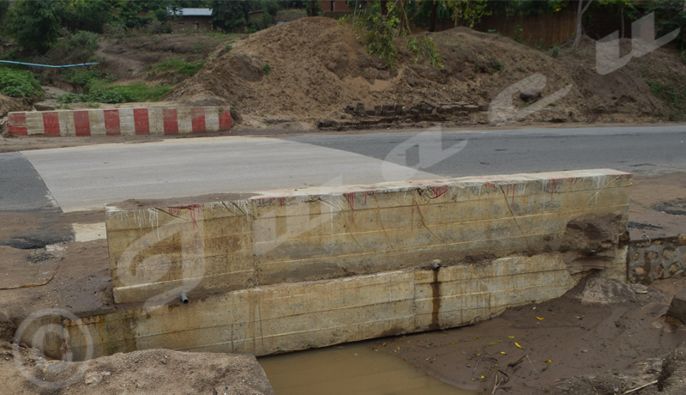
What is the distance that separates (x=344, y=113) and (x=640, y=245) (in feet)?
46.4

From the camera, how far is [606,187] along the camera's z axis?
631 cm

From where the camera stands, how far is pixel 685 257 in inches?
271

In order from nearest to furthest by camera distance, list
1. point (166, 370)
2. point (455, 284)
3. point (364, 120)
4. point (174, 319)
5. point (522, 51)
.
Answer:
point (166, 370) < point (174, 319) < point (455, 284) < point (364, 120) < point (522, 51)

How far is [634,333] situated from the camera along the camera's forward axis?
5.69 m

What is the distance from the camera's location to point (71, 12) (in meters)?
37.7

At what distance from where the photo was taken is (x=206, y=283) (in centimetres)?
508

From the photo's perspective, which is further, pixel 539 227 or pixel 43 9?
pixel 43 9

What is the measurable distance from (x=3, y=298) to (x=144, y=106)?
13874 mm

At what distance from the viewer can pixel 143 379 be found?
396 centimetres

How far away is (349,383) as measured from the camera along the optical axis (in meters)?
5.26

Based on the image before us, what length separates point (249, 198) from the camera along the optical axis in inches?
200

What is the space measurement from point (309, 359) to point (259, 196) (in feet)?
6.11

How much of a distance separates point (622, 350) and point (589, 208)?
68.6 inches

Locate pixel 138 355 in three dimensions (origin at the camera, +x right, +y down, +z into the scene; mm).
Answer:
(-1688, 1299, 4207)

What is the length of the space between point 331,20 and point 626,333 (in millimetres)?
21403

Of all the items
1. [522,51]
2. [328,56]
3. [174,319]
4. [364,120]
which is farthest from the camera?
[522,51]

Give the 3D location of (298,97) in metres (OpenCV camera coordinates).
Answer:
(-1.79, -4.04, 20.61)

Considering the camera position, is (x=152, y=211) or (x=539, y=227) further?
(x=539, y=227)

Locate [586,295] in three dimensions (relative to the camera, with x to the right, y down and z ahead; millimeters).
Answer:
(3036, 1222, 6344)

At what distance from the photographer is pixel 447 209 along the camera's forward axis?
577cm

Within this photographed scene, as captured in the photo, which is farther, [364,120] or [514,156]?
[364,120]

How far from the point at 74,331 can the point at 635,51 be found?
3079 cm
